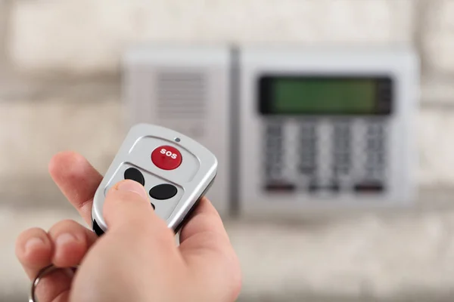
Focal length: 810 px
Prompt: Can I get the width of the key fob remote seen at [160, 174]? Answer in a sentence.
Response: It measures about 3.9 cm.

Prompt: If I'm looking through this camera, how far away is the key fob remote seen at [160, 174]? Answer in a sentence.
Response: I'd say 28.2 cm.

